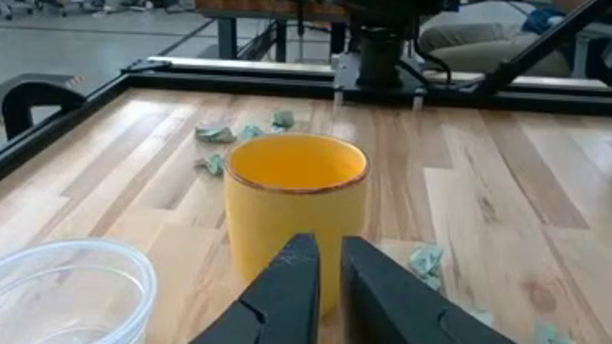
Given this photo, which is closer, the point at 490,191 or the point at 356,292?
the point at 356,292

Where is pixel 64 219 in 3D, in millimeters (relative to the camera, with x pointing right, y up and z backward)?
(-205, -40, -440)

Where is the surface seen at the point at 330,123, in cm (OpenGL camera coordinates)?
(3.0, 6.1, -66.7)

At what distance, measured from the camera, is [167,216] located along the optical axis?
17.78 inches

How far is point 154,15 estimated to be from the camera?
15.609 feet

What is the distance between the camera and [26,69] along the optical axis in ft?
10.568

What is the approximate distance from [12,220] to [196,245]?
0.164 m

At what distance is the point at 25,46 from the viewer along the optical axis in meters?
3.764

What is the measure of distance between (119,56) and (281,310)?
12.290 ft

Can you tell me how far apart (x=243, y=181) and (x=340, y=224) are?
0.058 m

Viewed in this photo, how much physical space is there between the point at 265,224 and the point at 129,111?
1.530ft

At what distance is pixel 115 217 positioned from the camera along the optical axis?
446 millimetres

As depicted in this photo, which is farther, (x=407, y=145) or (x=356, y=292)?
(x=407, y=145)

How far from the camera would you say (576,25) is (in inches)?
25.67

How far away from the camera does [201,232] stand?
42.9cm

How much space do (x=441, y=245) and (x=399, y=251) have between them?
0.120 feet

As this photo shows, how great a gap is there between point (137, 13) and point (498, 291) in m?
5.015

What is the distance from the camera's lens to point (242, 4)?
143.0 cm

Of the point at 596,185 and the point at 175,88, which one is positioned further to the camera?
the point at 175,88

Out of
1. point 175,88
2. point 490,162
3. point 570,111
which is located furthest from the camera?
point 175,88

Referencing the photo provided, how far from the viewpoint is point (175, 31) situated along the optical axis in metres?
4.176

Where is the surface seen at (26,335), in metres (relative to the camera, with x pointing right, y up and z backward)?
(-0.171, -0.100, -0.315)

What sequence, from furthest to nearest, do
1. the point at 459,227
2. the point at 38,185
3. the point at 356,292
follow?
1. the point at 38,185
2. the point at 459,227
3. the point at 356,292
